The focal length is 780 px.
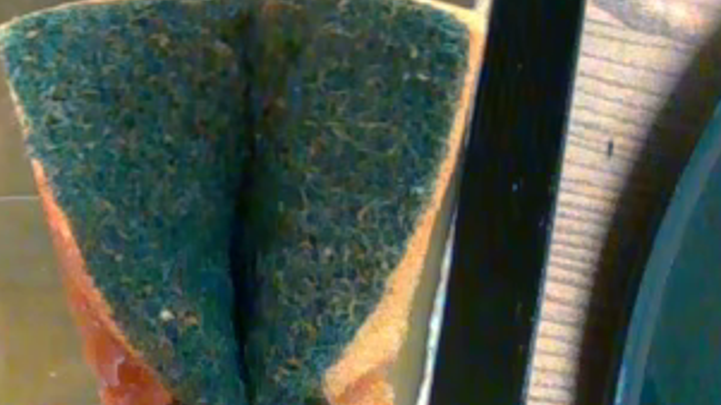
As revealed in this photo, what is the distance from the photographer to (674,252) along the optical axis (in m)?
0.22

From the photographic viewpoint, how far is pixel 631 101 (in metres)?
0.24

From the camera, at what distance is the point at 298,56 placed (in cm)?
8.8

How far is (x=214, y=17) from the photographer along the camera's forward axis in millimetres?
88

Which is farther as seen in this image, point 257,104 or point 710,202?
point 710,202

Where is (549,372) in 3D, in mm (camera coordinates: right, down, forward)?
(51, 47, 229)

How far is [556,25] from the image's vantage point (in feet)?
0.62

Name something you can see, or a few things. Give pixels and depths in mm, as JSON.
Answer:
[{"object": "folded green-and-orange sponge", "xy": [240, 192], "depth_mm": 89}, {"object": "rectangular black tray", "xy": [525, 192], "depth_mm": 188}]

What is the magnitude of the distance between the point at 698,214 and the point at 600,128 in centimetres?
3.6

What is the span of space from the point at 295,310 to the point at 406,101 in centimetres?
2.6

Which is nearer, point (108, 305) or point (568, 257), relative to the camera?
point (108, 305)

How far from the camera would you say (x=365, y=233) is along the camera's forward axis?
8.5cm

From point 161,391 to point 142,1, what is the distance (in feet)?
0.14

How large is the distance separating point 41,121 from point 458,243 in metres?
0.14

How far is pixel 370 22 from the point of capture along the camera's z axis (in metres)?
0.09

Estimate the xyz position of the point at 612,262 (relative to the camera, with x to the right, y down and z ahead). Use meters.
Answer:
(0.070, 0.016, 0.234)

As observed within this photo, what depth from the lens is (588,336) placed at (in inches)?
9.14

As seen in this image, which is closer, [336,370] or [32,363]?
[336,370]
